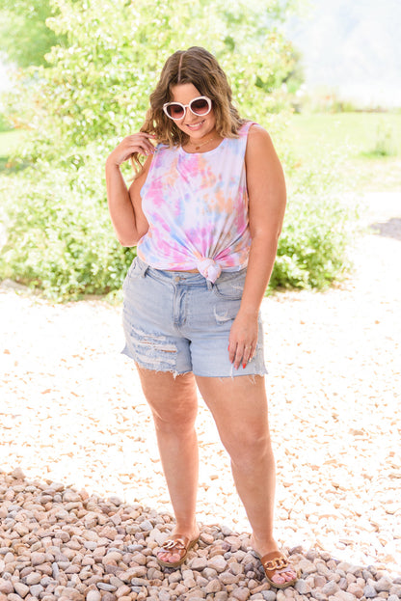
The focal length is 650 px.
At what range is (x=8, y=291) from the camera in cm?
595

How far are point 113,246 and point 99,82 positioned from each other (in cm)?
194

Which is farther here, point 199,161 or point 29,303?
point 29,303

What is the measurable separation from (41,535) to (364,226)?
15.8 ft

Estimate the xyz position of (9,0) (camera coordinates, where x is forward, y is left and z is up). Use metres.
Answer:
(11.62, 3.42, 5.36)

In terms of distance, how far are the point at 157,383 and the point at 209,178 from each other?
24.0 inches

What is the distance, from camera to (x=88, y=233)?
18.9 feet

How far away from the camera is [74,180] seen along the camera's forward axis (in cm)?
634

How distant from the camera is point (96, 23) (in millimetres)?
6410

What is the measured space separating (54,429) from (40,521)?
2.72ft

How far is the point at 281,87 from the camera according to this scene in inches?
653

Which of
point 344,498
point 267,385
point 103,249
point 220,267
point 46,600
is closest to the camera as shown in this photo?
point 220,267

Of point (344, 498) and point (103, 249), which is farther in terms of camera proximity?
point (103, 249)

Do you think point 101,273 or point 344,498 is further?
point 101,273

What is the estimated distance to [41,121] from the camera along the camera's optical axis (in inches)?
276

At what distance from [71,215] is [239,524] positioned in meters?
4.04

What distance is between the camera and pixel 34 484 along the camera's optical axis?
282cm

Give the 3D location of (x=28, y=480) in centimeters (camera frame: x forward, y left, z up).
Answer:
(285, 76, -79)

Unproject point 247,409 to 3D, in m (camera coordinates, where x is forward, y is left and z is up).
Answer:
(1.78, -0.13, -0.30)

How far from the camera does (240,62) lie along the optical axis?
264 inches

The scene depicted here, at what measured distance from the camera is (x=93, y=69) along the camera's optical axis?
6.36 metres

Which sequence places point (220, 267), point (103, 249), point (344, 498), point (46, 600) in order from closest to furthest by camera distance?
point (220, 267), point (46, 600), point (344, 498), point (103, 249)

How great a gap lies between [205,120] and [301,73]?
22603mm
